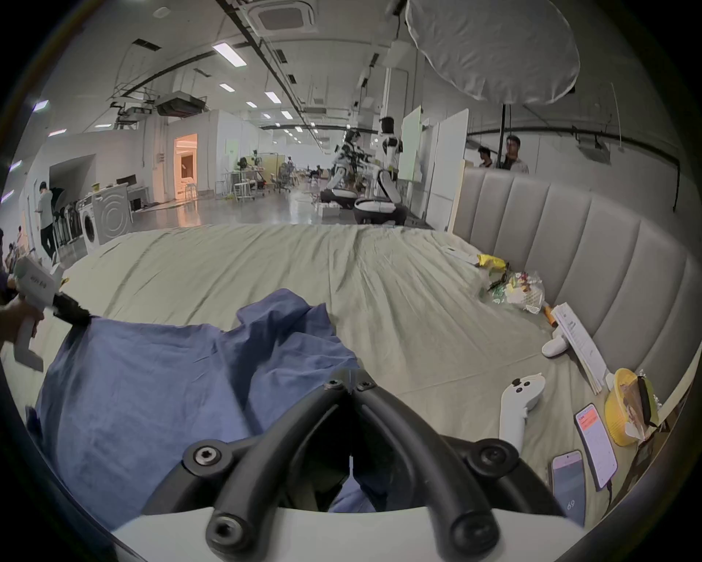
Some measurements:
How far does the point at <226, 213> sit from the point at <498, 159>? [m] Digits only. Answer: 4.203
Which lies at the greater depth: the point at <256, 208> or the point at <308, 335>? Answer: point at <256, 208>
What is the distance between the camera and the point at <226, 213>? [m] Digits only. Answer: 3.427
So how far away from us is the point at <319, 130> in this picture? [m] Digits only. Answer: 5.589
